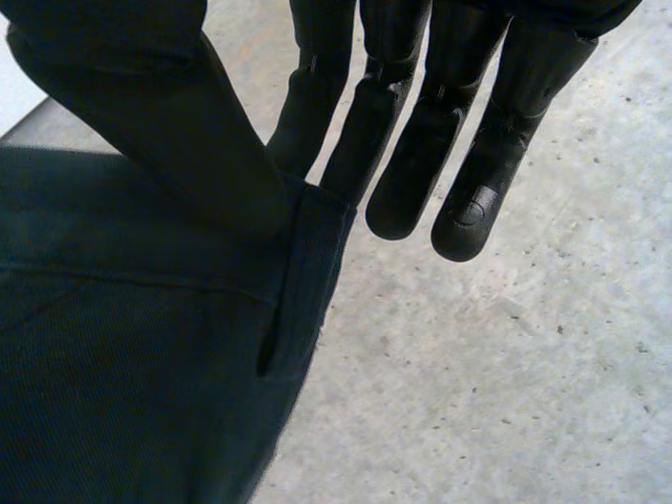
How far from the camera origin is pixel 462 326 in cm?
61.4

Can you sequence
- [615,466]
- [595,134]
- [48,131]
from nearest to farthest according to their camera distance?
[615,466] < [595,134] < [48,131]

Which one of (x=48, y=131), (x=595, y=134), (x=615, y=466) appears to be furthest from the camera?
(x=48, y=131)

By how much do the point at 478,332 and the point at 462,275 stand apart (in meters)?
0.087

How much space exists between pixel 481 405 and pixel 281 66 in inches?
25.93

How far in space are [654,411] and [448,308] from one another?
0.300 metres

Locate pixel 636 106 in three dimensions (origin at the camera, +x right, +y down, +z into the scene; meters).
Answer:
(0.486, -0.227, 0.653)

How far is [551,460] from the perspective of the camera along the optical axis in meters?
0.559

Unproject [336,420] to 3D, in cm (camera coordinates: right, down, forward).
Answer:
(0.6, 25.3, 60.6)

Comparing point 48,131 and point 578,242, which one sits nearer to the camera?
point 578,242

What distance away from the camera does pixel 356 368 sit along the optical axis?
62.0 centimetres

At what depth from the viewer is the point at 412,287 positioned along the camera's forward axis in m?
0.637

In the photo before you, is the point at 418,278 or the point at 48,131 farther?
the point at 48,131

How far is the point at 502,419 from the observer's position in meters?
0.578

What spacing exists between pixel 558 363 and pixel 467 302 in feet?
0.488

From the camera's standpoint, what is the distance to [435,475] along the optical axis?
573mm

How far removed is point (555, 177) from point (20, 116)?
3.197 feet

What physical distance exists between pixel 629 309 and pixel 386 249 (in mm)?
358

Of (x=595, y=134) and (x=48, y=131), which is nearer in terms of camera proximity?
(x=595, y=134)

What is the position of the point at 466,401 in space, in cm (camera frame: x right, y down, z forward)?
(19.2, 21.9, 59.0)

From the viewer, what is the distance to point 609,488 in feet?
1.779

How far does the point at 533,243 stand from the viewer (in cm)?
62.8

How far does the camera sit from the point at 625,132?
646 mm
